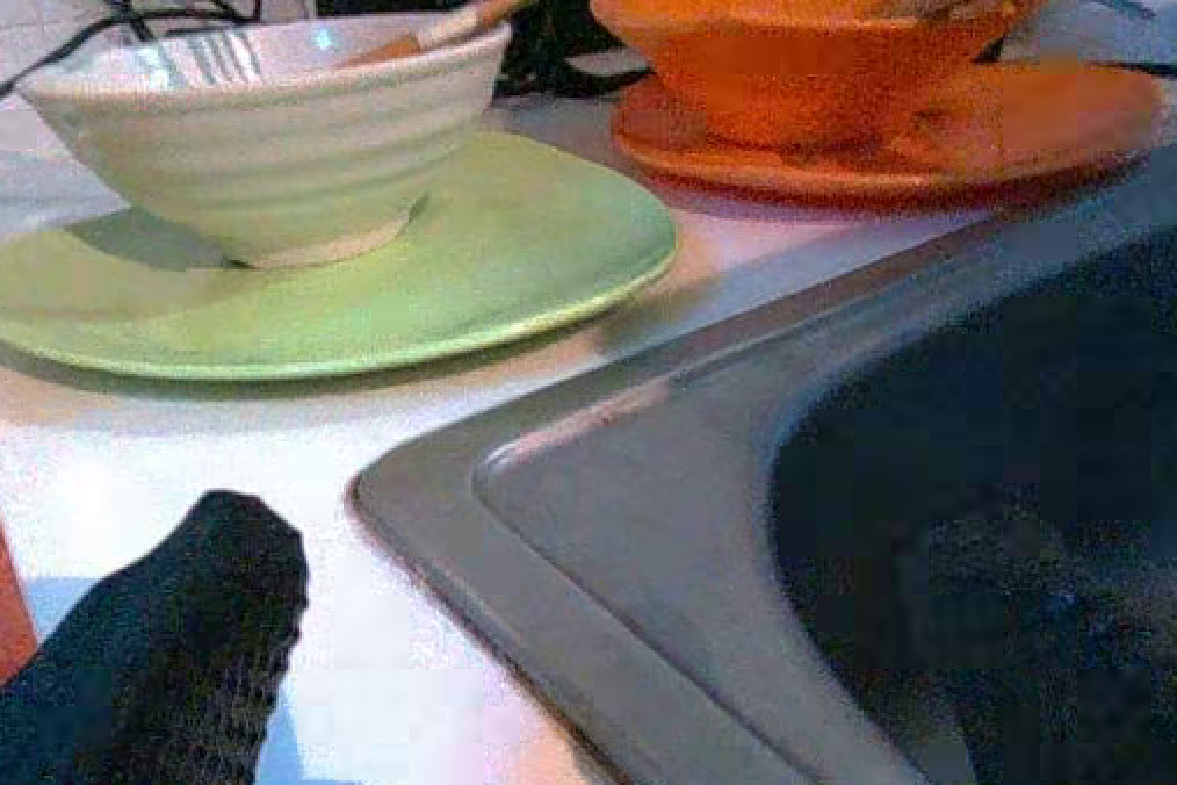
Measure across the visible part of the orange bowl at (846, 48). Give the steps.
Physical size ≈ 13.4 cm
Edge pixels: (654, 71), (1012, 29)
Size in pixels = √((1012 - 654)² + (71 - 29)²) = 360 px
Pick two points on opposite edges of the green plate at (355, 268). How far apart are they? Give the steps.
Physical size ≈ 21.1 cm
Edge pixels: (6, 343), (660, 203)
Size in pixels = √((660 - 6)² + (343 - 203)²) = 669 px
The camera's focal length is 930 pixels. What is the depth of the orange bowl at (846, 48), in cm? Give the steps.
Depth = focal length × physical size / size in pixels = 930 × 13.4 / 360 = 34.6 cm
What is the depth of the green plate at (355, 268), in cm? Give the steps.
Depth = focal length × physical size / size in pixels = 930 × 21.1 / 669 = 29.3 cm
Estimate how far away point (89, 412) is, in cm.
25.7
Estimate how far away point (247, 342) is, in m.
0.27
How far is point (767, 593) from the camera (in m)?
0.17
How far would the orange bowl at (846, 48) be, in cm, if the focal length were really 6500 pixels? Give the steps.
Depth = focal length × physical size / size in pixels = 6500 × 13.4 / 360 = 241.9 cm
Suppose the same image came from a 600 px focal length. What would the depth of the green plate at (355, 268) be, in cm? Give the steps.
Depth = focal length × physical size / size in pixels = 600 × 21.1 / 669 = 18.9 cm
